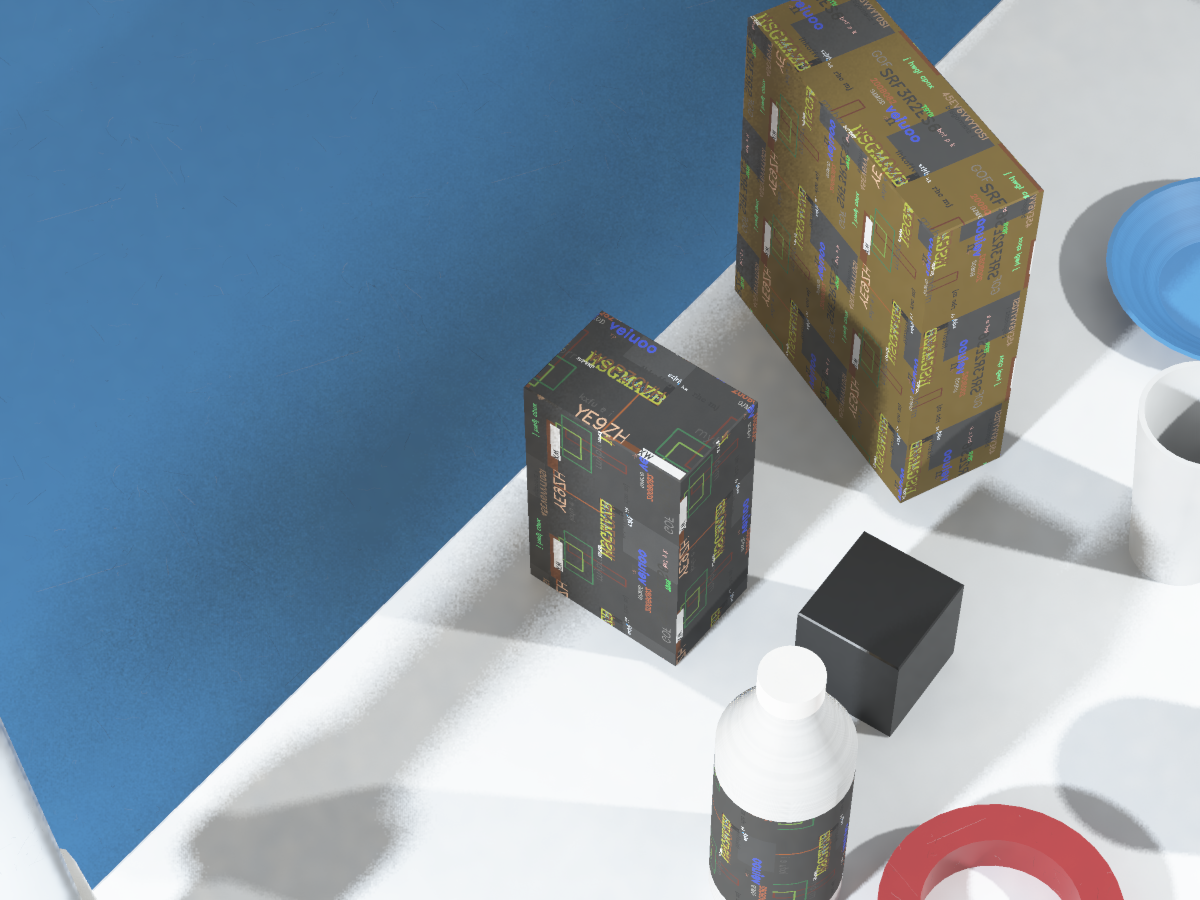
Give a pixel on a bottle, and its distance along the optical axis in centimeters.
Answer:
(782,785), 130.4 centimeters

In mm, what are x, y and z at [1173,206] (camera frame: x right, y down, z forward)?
(321, -136, 1666)

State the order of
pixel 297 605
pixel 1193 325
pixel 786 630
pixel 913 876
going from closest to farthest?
pixel 913 876
pixel 786 630
pixel 1193 325
pixel 297 605

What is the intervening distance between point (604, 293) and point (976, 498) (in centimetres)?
100.9

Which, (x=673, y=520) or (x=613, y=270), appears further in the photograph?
(x=613, y=270)

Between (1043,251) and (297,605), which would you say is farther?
(297,605)

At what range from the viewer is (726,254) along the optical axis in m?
2.57

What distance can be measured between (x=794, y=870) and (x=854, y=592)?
0.16 m

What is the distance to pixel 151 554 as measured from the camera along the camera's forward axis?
2.37 metres

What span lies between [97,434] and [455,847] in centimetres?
108.9

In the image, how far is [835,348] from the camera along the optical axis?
155.4 centimetres

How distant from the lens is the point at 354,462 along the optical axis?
2428 millimetres

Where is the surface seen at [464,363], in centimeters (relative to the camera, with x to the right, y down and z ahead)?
(-11.3, -7.2, 249.2)

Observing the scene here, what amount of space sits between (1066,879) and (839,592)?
17.5 cm

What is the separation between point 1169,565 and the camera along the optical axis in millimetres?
1512

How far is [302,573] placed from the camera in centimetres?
236.0

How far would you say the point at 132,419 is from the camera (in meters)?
2.46

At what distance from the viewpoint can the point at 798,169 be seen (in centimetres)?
150.5
